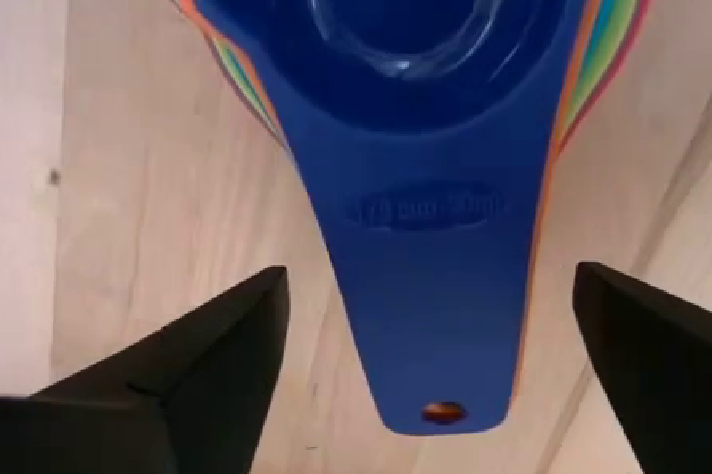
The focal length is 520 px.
Distance of the dark blue cup seen at (435, 86) from the lens? Report lengths in mm. Answer: 85 mm
How far left or right of the fingertips is the dark blue cup seen at (435, 86)? Report lengths in mm. Answer: 2 mm to the left
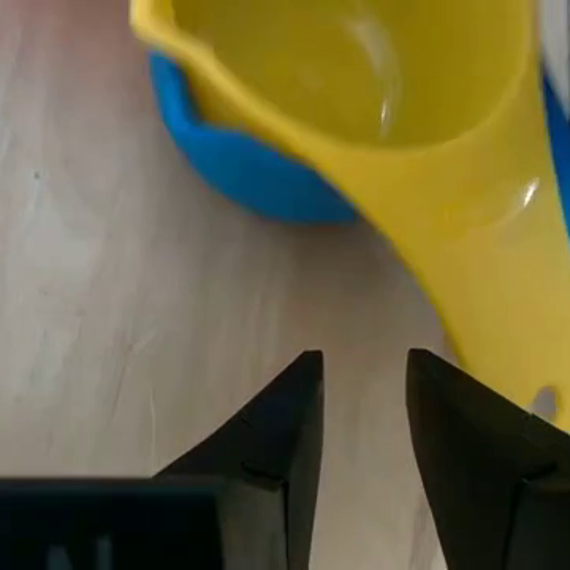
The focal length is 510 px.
Distance of the yellow plastic measuring cup seen at (396, 110) from the lens? Report lengths in mm. Answer: 119 mm
How far left or right of the fingertips is the yellow plastic measuring cup seen at (396, 110)? Report lengths in mm. Answer: 8 mm to the right
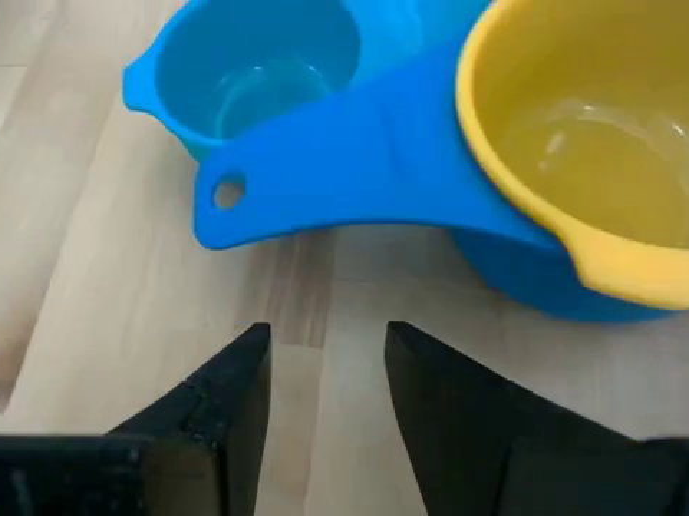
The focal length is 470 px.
Distance of the light blue cup seen at (251, 72) from the lens? Report lengths in mm. Answer: 160 mm
How far left or right of the fingertips is the light blue cup seen at (251, 72)? Report lengths in mm. Answer: 22 mm to the left
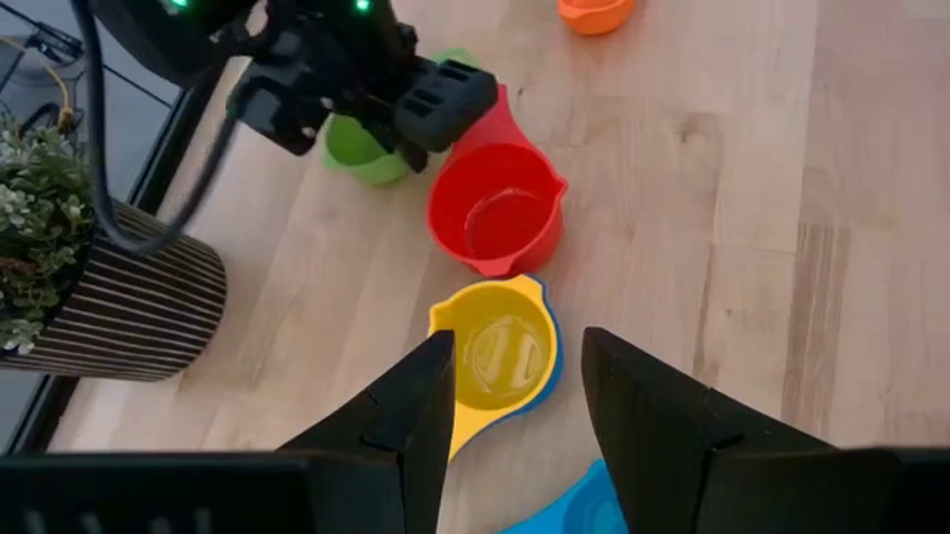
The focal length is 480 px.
Distance of the yellow cup seen at (498, 353) from the lens? Report lengths in mm. Answer: 310 mm
